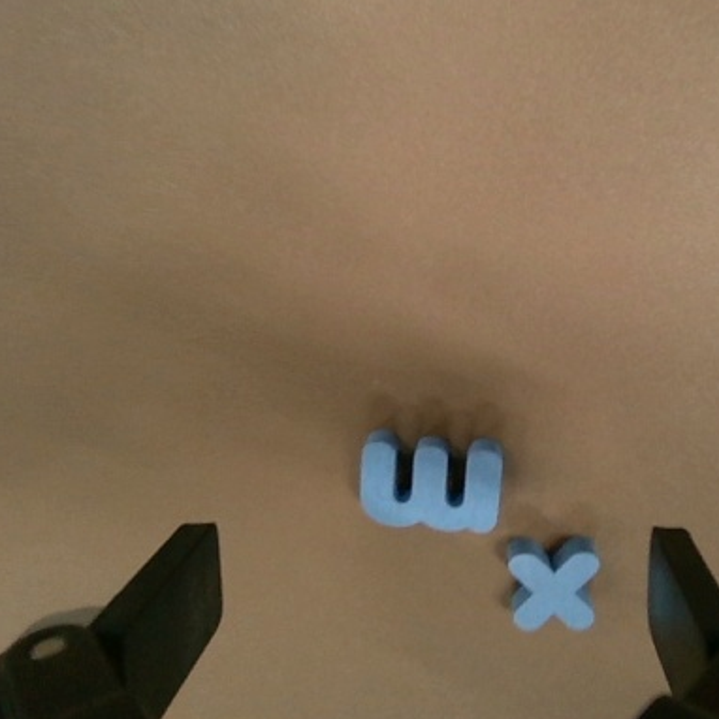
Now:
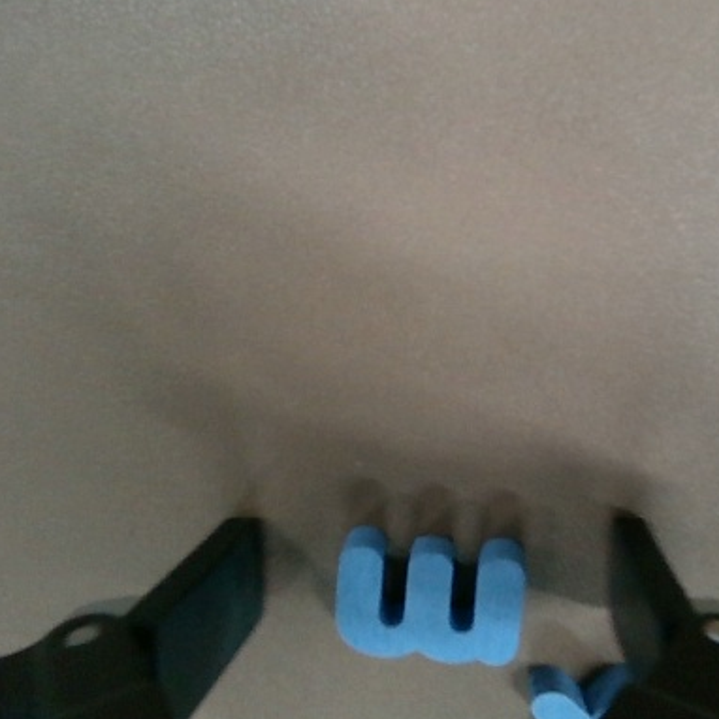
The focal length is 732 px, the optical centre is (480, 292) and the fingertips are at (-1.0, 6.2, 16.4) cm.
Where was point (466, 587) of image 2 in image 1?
[458, 474]
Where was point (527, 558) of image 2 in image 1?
[505, 452]
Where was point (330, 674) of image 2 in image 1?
[354, 539]
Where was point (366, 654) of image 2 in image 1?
[382, 523]
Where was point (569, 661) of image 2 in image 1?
[538, 533]
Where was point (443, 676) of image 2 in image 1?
[441, 540]
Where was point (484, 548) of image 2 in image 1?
[472, 445]
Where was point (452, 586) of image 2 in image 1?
[447, 473]
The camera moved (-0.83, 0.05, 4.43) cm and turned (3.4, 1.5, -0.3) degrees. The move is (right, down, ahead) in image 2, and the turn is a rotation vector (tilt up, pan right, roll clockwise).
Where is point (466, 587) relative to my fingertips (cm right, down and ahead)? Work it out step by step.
In image 1: (458, 474)
Lens distortion: small
Corrected for the turn = (458, 474) rotated by (-3.4, -1.5, 0.3) degrees = (437, 521)
Disparity in y = 521 − 587 = -66 px
Pixels from centre = 521 − 292 = 229 px
Depth = (focal length × move down − pixels from centre × move ahead) / disparity = (732 × 0.05 − 229 × 4.43) / (-66) = (36.6 − 1014.47) / (-66) = -977.87 / (-66) = 14.8 cm
Right of the camera = (x − centre x) × depth / focal length = (466 − 480) × 14.8 / 732 = -0.3 cm
Down from the camera = (y − centre y) × depth / focal length = (587 − 292) × 14.8 / 732 = 6.0 cm
From the fingertips = (right, down, depth) − fingertips = (-0.3, 6.0, 14.8) − (-1.0, 6.2, 16.4) = (0.7, -0.2, -1.6) cm
Would the fingertips close on that exact spot? yes
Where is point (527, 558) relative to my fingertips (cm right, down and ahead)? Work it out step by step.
In image 1: (505, 452)
Lens distortion: small
Corrected for the turn = (505, 452) rotated by (-3.4, -1.5, 0.3) degrees = (485, 498)
Disparity in y = 498 − 558 = -60 px
Pixels from centre = 498 − 292 = 206 px
Depth = (focal length × move down − pixels from centre × move ahead) / disparity = (732 × 0.05 − 206 × 4.43) / (-60) = (36.6 − 912.58) / (-60) = -875.98 / (-60) = 14.6 cm
Right of the camera = (x − centre x) × depth / focal length = (527 − 480) × 14.6 / 732 = 0.9 cm
Down from the camera = (y − centre y) × depth / focal length = (558 − 292) × 14.6 / 732 = 5.3 cm
From the fingertips = (right, down, depth) − fingertips = (0.9, 5.3, 14.6) − (-1.0, 6.2, 16.4) = (1.9, -0.9, -1.8) cm
Would the fingertips close on that exact spot? maybe
